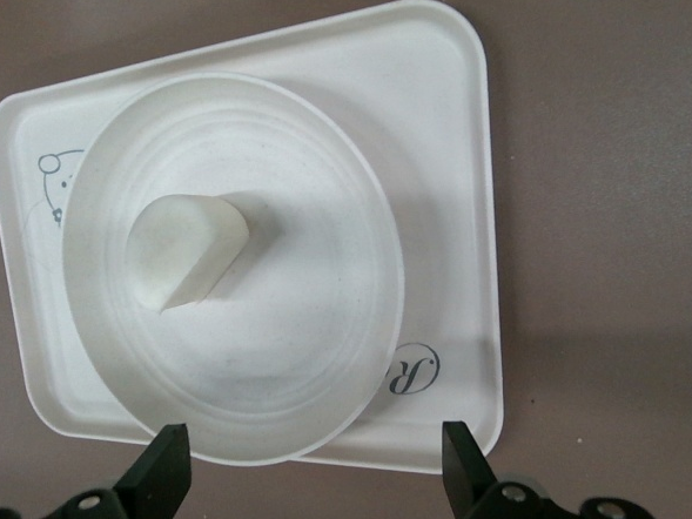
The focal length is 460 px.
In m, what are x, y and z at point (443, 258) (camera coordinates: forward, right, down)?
(0.215, 0.046, 0.000)

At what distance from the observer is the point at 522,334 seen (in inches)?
8.28

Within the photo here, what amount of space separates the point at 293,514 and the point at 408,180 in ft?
0.666

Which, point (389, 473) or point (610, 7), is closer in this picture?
point (610, 7)

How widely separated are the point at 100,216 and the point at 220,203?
0.279 ft

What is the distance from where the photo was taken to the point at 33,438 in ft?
1.076

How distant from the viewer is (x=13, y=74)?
0.956 feet

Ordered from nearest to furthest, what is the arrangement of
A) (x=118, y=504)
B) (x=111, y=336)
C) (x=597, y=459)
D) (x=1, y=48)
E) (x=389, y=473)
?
(x=118, y=504) → (x=597, y=459) → (x=389, y=473) → (x=111, y=336) → (x=1, y=48)

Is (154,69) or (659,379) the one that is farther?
(154,69)

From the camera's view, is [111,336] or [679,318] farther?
[111,336]

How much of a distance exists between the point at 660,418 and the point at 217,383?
0.731 feet

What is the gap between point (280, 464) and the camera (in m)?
0.262

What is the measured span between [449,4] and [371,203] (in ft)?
0.312

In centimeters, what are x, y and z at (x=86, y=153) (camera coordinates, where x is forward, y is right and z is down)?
(24.0, -13.7, -5.6)

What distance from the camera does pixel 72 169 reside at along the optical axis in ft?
0.929

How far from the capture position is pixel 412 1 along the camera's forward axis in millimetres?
197

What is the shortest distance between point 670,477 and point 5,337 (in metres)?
0.412

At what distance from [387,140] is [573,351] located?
129 millimetres

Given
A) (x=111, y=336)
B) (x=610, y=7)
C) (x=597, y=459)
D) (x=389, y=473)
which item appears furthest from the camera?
(x=111, y=336)

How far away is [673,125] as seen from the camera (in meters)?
0.182

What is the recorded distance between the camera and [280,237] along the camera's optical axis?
237mm

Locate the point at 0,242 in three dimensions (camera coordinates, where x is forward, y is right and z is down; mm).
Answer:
(315, -242, -12)

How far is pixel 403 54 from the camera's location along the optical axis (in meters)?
0.208
